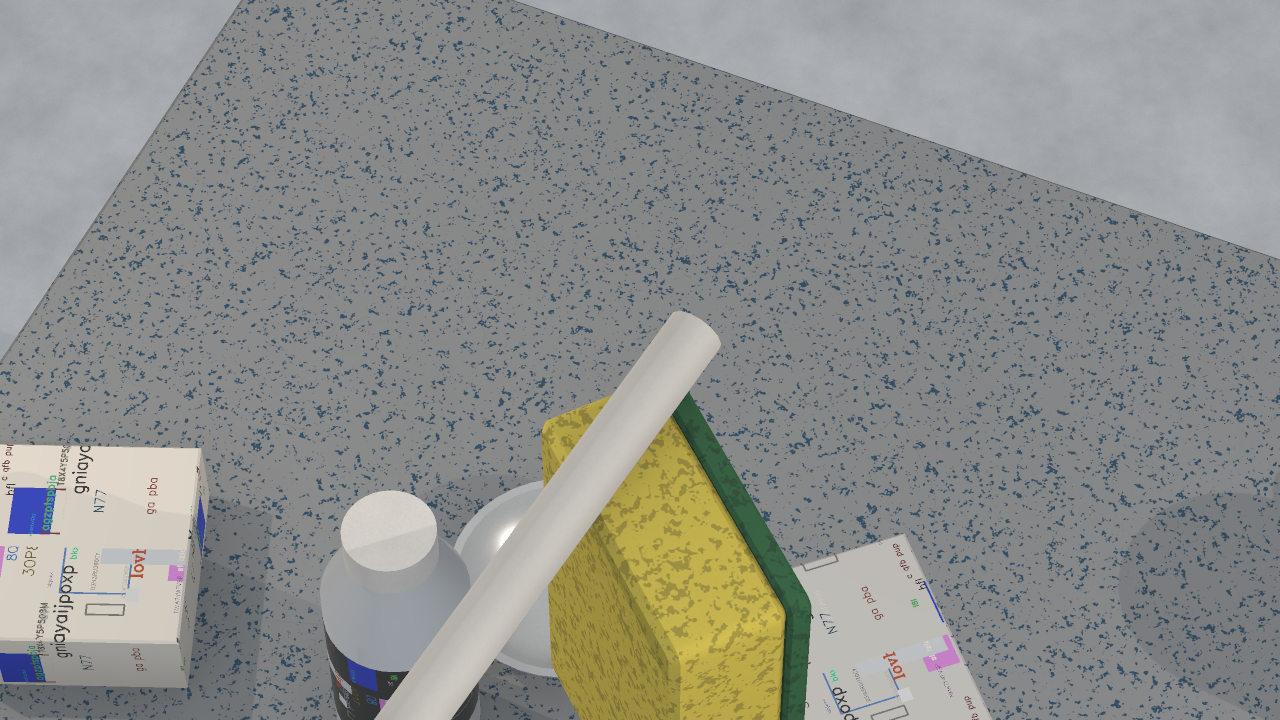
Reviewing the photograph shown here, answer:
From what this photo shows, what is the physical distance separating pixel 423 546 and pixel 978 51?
1535 millimetres

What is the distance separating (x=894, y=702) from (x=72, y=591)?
33.7 centimetres

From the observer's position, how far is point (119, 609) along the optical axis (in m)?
1.258

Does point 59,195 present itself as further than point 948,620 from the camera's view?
Yes

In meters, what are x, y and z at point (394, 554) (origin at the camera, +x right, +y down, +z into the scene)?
(-0.076, 0.060, 1.172)

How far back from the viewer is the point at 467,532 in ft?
4.224

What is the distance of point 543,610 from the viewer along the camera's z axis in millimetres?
1287

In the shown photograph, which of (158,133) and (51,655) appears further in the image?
(158,133)

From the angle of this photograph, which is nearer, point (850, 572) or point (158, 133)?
point (850, 572)

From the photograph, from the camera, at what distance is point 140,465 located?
50.83 inches

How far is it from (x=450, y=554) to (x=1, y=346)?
1361 mm

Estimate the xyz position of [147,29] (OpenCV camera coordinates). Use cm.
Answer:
(-34.7, -23.3, 267.0)

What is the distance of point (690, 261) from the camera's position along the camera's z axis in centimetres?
137.8

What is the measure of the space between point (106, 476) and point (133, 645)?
6.7 cm

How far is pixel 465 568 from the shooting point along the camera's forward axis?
120.8cm

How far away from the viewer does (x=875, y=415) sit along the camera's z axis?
52.67 inches

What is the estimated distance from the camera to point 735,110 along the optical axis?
1419 millimetres
